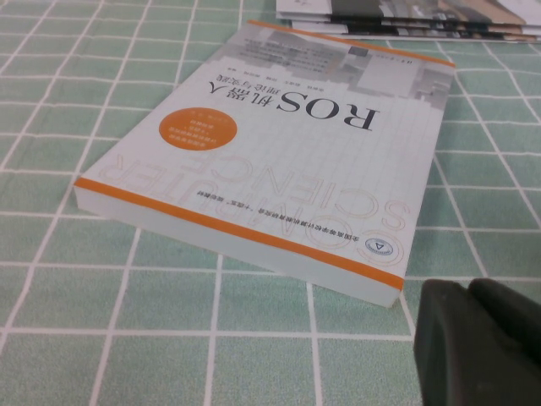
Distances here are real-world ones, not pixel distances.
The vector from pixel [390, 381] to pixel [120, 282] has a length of 14.2 cm.
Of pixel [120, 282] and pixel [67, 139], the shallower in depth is pixel [120, 282].
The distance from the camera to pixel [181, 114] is 35.1 cm.
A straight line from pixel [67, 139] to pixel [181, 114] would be 7.9 cm long.
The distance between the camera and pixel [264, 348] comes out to 24.3 cm.
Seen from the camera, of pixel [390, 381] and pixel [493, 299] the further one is pixel [390, 381].
